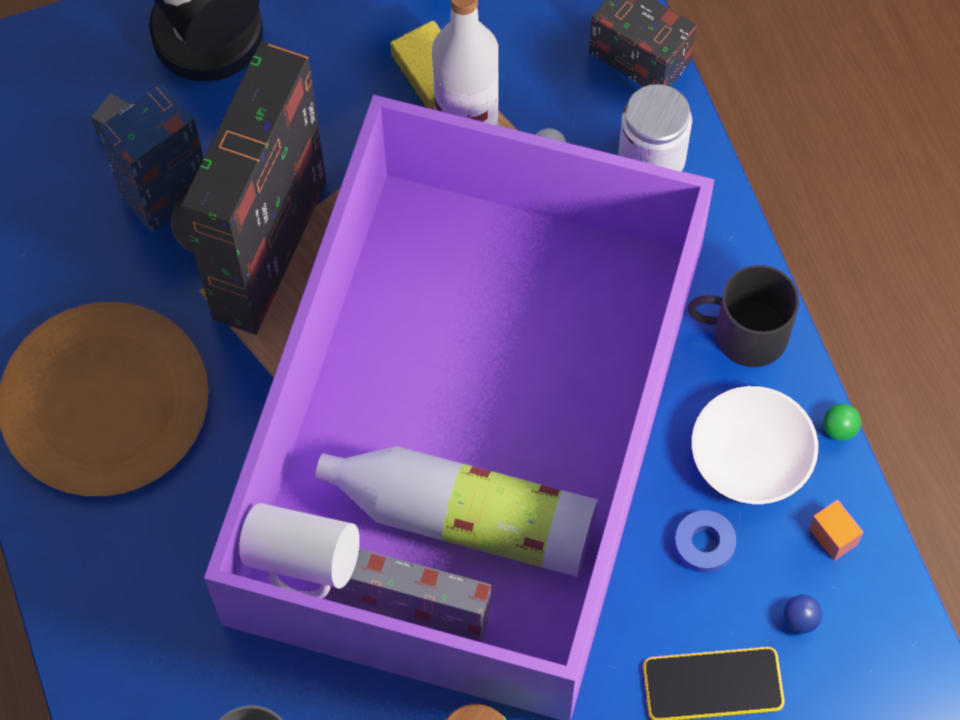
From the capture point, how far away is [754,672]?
248.8cm

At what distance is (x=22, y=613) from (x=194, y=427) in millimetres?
284

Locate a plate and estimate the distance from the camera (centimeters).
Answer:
(103,399), 262.5 centimeters

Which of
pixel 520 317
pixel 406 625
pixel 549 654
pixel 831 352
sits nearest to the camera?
pixel 406 625

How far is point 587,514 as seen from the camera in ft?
8.121

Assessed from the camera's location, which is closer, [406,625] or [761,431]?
[406,625]

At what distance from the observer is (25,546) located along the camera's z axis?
8.396ft

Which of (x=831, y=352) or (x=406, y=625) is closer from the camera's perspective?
(x=406, y=625)

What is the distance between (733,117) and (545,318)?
1.063 m

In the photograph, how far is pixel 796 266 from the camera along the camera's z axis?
3.512 m

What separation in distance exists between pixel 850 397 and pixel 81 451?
51.54 inches

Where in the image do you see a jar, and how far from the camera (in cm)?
[656,127], 263.8 cm

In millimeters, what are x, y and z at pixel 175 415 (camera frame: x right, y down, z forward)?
(-350, 64, 2611)

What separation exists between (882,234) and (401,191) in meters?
1.079

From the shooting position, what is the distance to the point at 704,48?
3668 millimetres

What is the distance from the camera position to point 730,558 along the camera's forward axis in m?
2.539

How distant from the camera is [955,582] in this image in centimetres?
330.9

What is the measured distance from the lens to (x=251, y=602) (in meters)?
2.399

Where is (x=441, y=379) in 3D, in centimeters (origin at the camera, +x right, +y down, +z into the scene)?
(-4.5, 2.3, 263.3)
